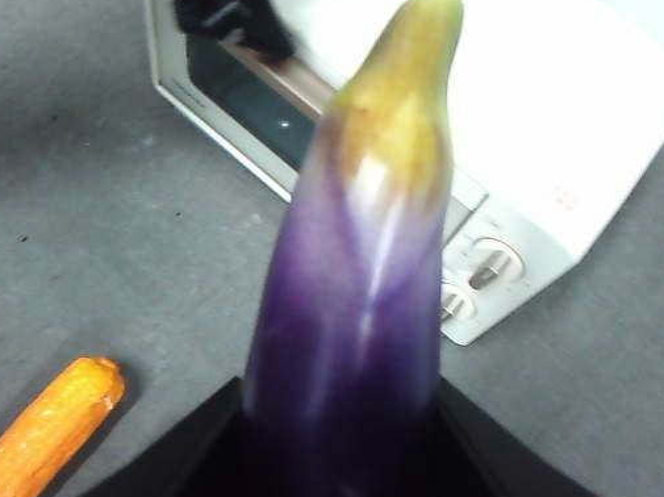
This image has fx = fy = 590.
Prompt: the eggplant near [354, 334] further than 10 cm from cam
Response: Nope.

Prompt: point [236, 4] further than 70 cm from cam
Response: Nope.

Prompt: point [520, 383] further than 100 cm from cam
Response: Nope.

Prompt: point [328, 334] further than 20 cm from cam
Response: Nope.

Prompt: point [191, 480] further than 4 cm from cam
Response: Yep.

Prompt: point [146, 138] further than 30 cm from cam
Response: Yep.

